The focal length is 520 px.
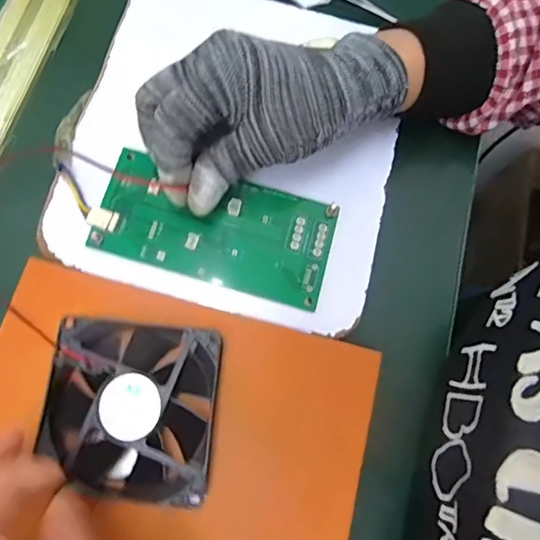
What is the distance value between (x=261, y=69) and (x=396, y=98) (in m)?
0.081

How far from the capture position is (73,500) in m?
0.216

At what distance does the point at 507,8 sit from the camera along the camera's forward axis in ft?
0.932

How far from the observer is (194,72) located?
0.799 feet

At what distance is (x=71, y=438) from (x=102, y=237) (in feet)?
0.350

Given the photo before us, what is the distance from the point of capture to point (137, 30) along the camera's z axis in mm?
324

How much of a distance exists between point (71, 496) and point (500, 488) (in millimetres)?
176

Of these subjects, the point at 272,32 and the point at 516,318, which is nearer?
the point at 516,318

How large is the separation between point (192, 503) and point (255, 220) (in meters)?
0.150

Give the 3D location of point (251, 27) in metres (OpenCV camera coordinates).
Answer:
(-0.013, -0.162, 0.331)

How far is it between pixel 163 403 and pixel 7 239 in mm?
148

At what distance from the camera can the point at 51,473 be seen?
0.629ft

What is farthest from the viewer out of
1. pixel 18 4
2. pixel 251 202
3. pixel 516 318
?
pixel 18 4

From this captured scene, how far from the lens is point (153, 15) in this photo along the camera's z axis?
0.327m

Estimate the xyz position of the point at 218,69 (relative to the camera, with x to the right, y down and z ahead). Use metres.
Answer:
(-0.025, -0.097, 0.239)

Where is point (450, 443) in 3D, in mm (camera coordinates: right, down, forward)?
(85, 81, 256)

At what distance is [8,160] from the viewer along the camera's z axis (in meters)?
0.315

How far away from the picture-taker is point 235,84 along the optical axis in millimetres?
243

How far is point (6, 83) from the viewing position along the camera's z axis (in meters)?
0.331

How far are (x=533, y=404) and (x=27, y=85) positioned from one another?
13.55 inches

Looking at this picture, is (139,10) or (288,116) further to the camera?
(139,10)

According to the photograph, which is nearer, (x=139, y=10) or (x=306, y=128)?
(x=306, y=128)

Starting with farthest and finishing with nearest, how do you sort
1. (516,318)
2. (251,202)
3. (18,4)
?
(18,4) > (251,202) > (516,318)
